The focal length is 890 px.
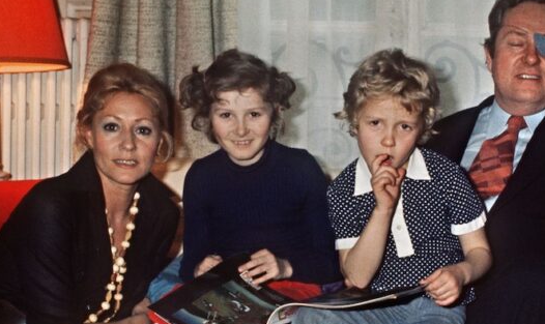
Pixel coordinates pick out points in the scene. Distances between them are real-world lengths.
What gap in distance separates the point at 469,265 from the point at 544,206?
1.15 ft

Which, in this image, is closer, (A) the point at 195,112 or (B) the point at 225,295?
(B) the point at 225,295

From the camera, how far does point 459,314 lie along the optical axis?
1795 millimetres

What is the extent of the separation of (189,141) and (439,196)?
3.78 ft

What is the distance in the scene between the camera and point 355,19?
9.10 feet

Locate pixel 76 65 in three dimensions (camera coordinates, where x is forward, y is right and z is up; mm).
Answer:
(2984, -661, 324)

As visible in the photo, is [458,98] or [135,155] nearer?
[135,155]

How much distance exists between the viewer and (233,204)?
210 centimetres

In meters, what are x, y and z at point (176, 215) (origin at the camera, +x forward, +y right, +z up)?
(2.06, -0.22, -0.12)

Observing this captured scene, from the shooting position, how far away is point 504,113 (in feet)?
7.03

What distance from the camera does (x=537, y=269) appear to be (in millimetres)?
1709

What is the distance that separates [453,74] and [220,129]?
0.92m

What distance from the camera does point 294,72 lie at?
2789mm

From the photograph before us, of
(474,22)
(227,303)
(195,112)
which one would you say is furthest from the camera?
(474,22)

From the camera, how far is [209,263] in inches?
78.2

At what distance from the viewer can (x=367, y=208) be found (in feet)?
6.31

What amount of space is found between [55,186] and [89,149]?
0.52 ft

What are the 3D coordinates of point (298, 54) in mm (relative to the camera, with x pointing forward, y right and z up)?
(2776, 83, 337)

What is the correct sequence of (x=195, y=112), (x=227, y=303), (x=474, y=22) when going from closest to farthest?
(x=227, y=303)
(x=195, y=112)
(x=474, y=22)

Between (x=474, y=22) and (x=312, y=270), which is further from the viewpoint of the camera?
(x=474, y=22)

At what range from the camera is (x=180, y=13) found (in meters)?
2.80

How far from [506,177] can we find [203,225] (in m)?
0.72

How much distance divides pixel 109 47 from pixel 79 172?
1.03 meters
